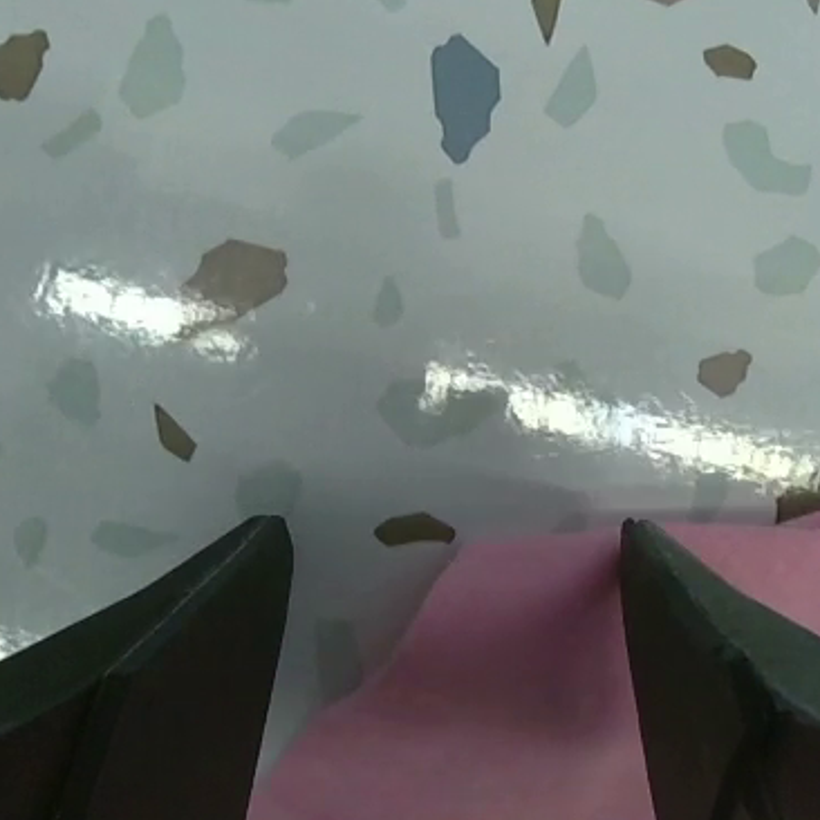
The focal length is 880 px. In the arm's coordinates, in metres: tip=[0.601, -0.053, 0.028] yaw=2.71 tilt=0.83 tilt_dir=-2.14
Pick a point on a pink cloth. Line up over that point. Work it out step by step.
Pink cloth: pixel (473, 787)
Where the gripper would land: (446, 524)
Error right in the picture ≈ 0.006 m
Error up in the picture ≈ -0.048 m
Picture right, in the arm's axes = (cos(yaw), sin(yaw)) = (cos(2.71), sin(2.71)) = (-0.908, 0.418)
Picture up, in the arm's axes = (-sin(yaw), cos(yaw)) = (-0.418, -0.908)
Move = error right × picture right + error up × picture up = 0.006 × (-0.908, 0.418) + (-0.048) × (-0.418, -0.908) = (0.015, 0.046) m
New position = tip + move = (0.601, -0.053) + (0.015, 0.046) = (0.616, -0.007) m
Length of the move = √(0.015² + 0.046²) = 0.048 m
Lined up before the move (within 0.02 m)? 0.048 ≥ 0.02, so no
